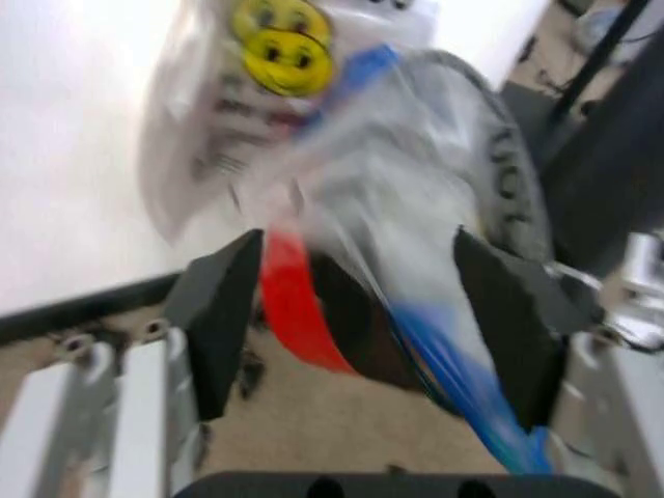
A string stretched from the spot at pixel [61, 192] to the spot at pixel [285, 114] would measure 262 millimetres.
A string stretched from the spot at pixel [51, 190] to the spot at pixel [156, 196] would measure 120 millimetres.
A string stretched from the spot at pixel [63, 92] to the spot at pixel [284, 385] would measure 429 millimetres.
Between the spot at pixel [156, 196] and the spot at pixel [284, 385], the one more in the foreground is the spot at pixel [156, 196].
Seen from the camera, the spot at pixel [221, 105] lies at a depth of 386 millimetres.
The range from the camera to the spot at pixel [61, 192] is 377 millimetres.
